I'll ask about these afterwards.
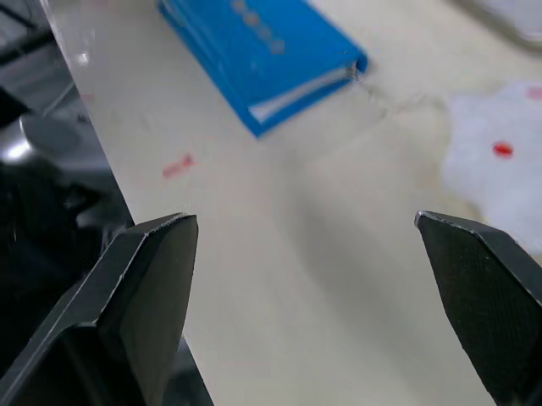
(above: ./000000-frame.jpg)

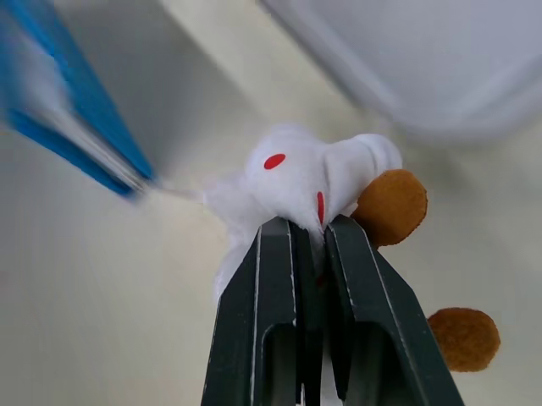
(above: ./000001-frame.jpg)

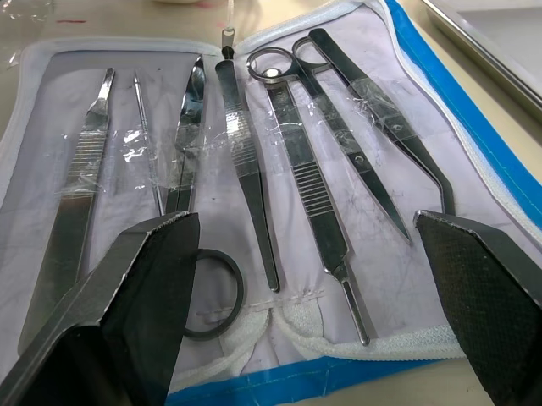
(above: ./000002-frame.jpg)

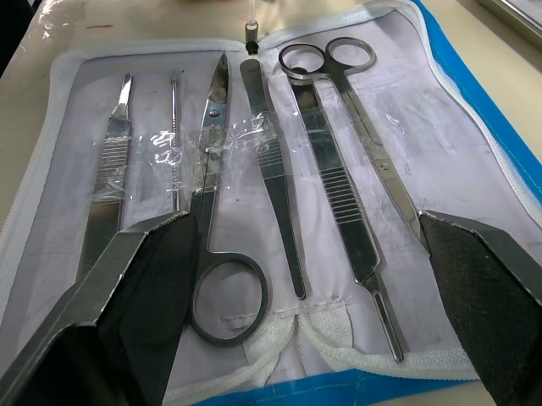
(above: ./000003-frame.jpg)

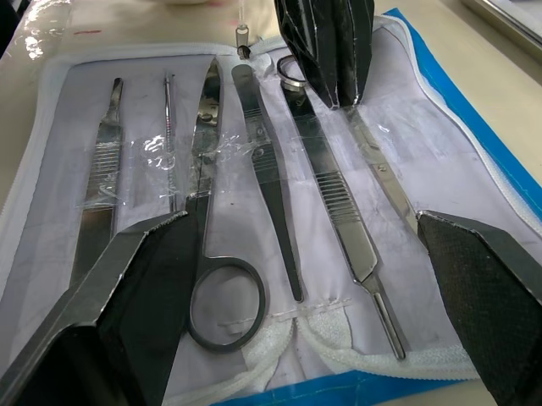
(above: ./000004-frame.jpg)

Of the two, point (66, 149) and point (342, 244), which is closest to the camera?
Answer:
point (342, 244)
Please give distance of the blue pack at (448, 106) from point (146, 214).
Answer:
0.121 m
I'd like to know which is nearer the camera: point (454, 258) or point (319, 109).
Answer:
point (454, 258)
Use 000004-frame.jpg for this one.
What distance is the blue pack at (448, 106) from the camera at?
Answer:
0.131 m
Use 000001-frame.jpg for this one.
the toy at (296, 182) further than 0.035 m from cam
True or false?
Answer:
true
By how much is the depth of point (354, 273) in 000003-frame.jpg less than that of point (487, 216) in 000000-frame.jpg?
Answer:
0.063 m
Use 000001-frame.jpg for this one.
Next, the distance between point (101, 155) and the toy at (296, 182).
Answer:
0.106 m
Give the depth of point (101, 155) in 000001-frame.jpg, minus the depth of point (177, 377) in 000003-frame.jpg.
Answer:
0.071 m
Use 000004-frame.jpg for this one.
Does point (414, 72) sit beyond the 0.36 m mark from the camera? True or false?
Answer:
false
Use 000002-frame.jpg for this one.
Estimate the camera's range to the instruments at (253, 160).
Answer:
0.119 m
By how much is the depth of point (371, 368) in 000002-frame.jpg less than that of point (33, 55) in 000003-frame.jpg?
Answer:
0.083 m
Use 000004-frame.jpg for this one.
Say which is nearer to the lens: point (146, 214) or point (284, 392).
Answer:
point (284, 392)
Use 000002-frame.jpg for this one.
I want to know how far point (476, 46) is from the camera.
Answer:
0.162 m
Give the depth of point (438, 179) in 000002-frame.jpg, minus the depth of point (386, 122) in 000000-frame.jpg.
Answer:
-0.082 m
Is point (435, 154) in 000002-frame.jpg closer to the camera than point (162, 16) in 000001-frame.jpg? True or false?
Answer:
true
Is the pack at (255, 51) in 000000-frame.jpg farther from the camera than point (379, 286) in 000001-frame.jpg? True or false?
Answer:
true
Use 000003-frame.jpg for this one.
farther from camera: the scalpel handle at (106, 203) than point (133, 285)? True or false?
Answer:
true
